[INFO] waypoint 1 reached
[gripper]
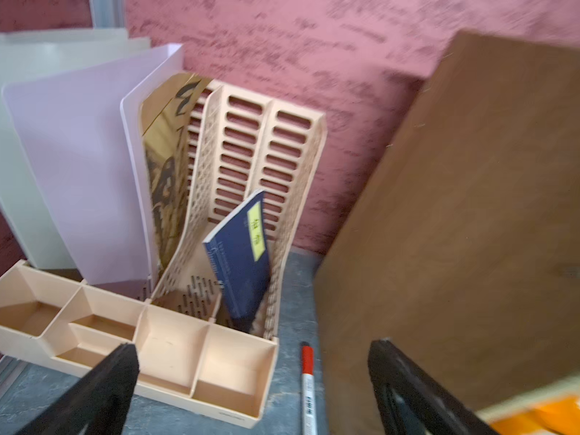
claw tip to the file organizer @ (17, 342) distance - 31 cm.
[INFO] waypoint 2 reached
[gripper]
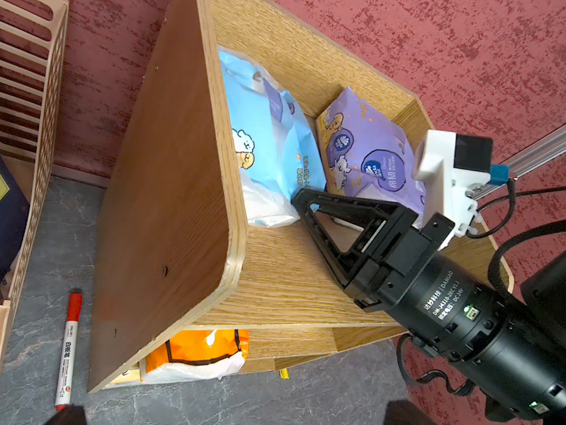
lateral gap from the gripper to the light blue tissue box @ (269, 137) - Right: 3 cm.
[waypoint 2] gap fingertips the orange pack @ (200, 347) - 20 cm.
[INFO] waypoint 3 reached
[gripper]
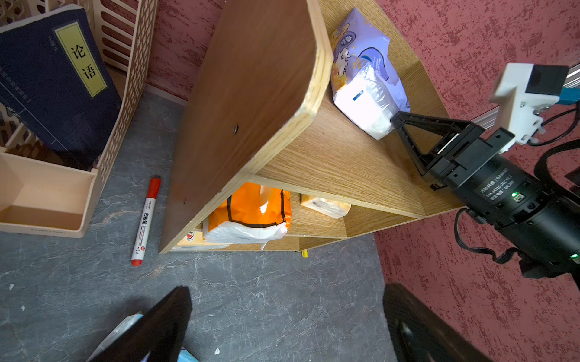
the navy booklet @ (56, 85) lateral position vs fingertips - Left: 30 cm.
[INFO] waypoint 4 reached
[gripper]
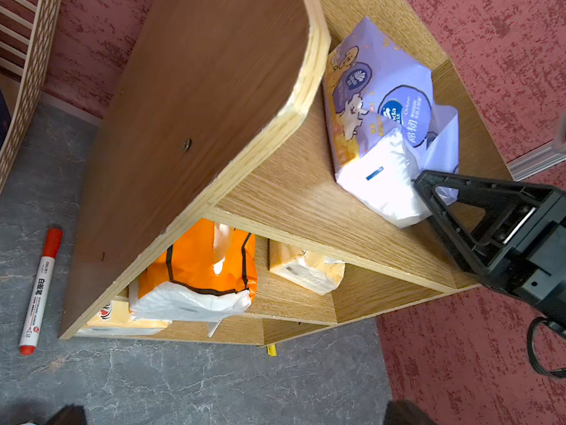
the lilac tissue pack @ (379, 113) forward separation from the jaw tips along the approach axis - 18 cm.
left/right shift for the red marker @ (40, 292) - Left: 23 cm.
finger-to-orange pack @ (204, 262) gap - 16 cm.
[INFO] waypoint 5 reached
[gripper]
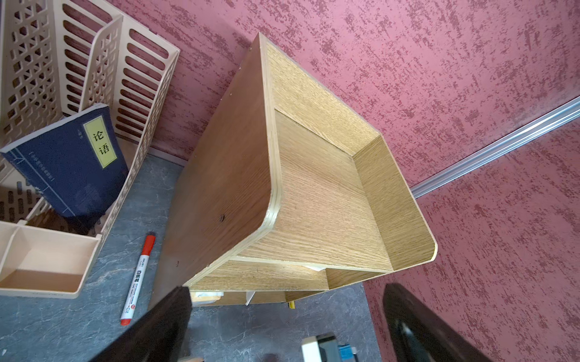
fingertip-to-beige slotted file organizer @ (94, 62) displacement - Left: 27 cm; up: 10 cm; forward: 26 cm.
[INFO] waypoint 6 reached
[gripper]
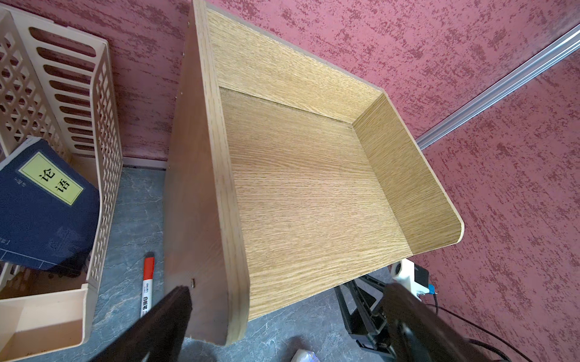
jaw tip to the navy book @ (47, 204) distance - 39 cm.
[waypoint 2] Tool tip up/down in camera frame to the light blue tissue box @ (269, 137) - Up.
